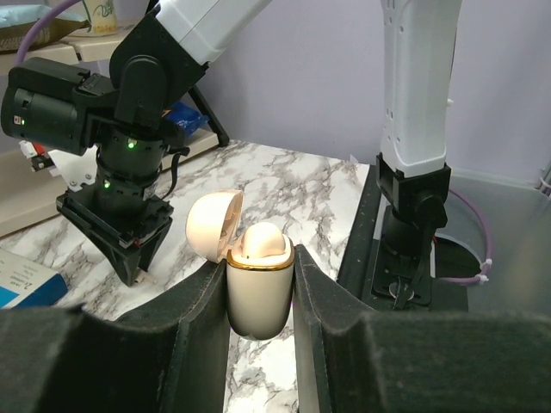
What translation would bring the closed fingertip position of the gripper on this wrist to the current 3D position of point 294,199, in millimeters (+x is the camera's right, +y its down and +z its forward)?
(36, -38, 437)

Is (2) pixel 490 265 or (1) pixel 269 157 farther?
(1) pixel 269 157

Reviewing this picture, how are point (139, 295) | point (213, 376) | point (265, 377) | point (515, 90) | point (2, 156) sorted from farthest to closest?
point (2, 156) → point (515, 90) → point (265, 377) → point (139, 295) → point (213, 376)

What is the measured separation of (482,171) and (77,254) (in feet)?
2.393

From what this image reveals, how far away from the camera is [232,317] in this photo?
108 millimetres

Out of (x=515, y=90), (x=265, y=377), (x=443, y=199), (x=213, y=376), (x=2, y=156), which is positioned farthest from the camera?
(x=2, y=156)

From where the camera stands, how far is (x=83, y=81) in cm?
28.9

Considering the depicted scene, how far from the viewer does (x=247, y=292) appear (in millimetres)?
104

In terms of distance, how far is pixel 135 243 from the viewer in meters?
0.362

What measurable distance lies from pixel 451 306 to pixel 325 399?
0.044 metres

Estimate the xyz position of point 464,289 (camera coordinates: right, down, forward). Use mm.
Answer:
(238, 101, 426)

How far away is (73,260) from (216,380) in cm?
44.3

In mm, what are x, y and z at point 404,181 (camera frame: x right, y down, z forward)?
(140, -32, 373)

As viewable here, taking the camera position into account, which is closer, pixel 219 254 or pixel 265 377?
pixel 219 254

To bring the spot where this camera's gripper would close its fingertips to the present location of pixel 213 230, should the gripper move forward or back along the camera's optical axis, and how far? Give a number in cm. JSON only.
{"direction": "back", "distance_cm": 4.2}

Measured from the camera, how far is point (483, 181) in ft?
2.128

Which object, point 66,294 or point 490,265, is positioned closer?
point 66,294

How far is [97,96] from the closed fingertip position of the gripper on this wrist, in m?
0.224

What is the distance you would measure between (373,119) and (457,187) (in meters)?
0.211

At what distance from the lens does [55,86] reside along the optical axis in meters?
0.272

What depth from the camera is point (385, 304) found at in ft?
0.324

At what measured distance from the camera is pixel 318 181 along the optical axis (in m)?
0.637

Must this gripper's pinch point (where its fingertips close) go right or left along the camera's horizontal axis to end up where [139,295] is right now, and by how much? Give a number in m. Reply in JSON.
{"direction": "left", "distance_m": 0.038}

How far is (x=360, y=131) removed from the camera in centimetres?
71.3

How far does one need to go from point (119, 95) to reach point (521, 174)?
708 millimetres

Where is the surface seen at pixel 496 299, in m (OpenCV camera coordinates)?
(0.273, 0.111, 0.416)

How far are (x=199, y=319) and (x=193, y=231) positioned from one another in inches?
1.69
